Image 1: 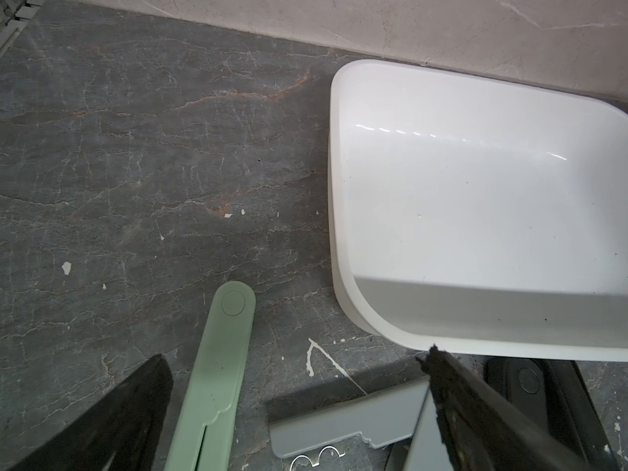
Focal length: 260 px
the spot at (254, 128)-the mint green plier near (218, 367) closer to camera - The mint green plier near (218, 367).
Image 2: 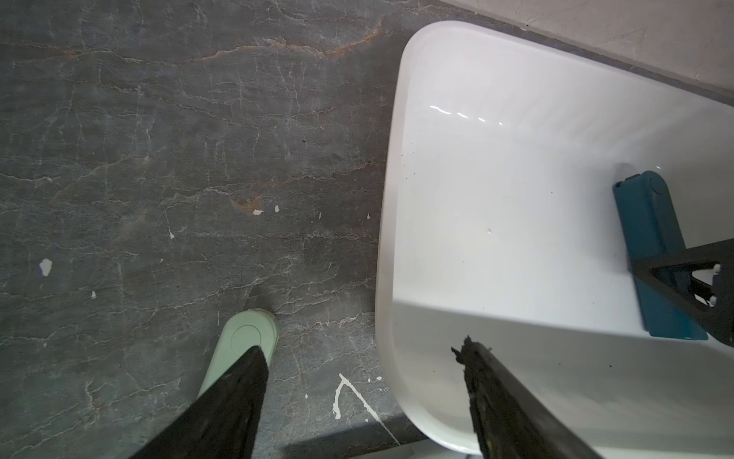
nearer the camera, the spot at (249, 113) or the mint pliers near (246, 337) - The mint pliers near (246, 337).
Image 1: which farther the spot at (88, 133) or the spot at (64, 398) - The spot at (88, 133).
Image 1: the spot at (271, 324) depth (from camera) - 214 mm.
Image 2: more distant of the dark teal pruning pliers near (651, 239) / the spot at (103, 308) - The dark teal pruning pliers near (651, 239).
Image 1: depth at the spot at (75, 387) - 174 mm.
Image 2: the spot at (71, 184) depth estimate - 178 mm.
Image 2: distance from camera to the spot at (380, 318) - 121 mm.
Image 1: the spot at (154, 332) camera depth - 196 mm.
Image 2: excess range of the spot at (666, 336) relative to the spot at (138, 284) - 50 mm.
